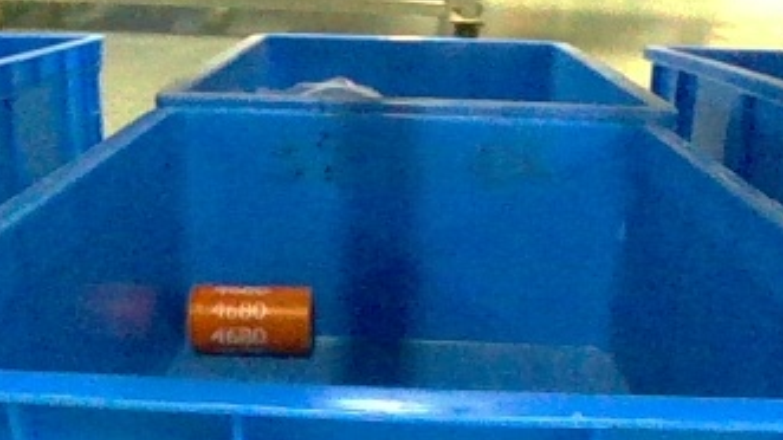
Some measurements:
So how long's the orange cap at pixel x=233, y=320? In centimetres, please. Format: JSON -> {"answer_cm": 8.0}
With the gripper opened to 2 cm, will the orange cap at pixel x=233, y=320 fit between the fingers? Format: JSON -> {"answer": false}
